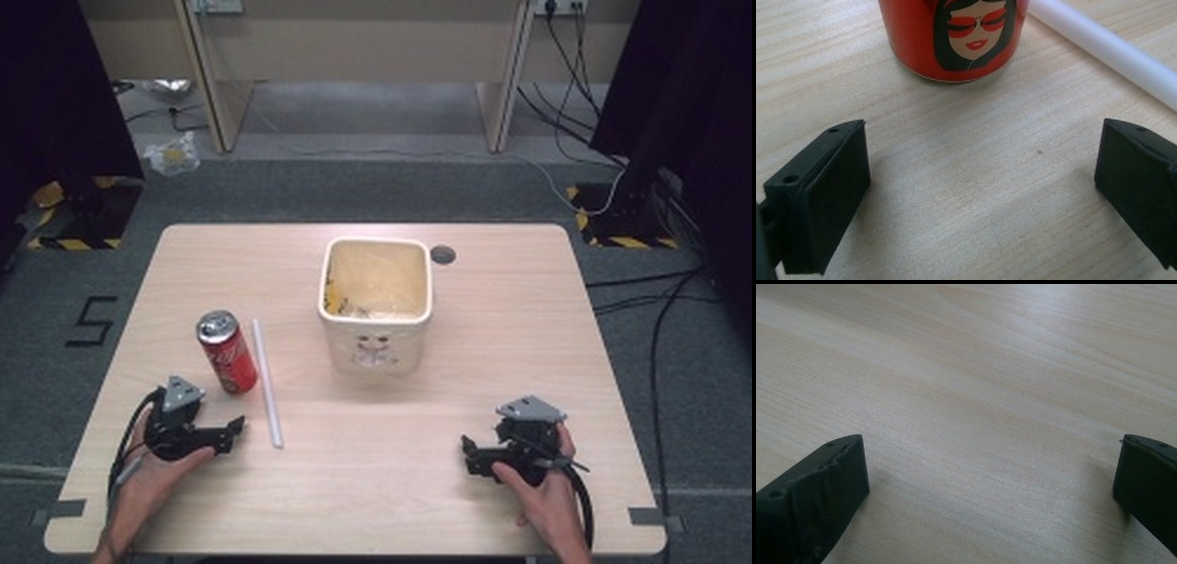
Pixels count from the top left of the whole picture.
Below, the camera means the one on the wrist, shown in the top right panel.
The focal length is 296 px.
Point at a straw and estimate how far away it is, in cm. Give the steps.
Pixel: (1142, 70)
Endpoints: (1134, 83), (1150, 58)
Apparent span = √((1150 − 1134)² + (83 − 58)²) = 30 px
Actual span ≈ 1.3 cm
Depth = focal length × actual span / apparent span = 296 × 1.3 / 30 = 12.8 cm
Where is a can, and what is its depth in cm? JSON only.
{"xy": [956, 15], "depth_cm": 8.9}
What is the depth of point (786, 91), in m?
0.120
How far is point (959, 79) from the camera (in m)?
0.117
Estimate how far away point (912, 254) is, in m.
0.092
